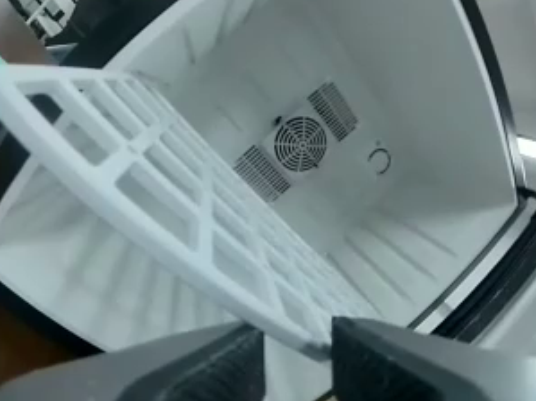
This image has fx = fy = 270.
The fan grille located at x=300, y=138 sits 38 centimeters from the camera.
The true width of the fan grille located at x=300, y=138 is 8 centimeters.
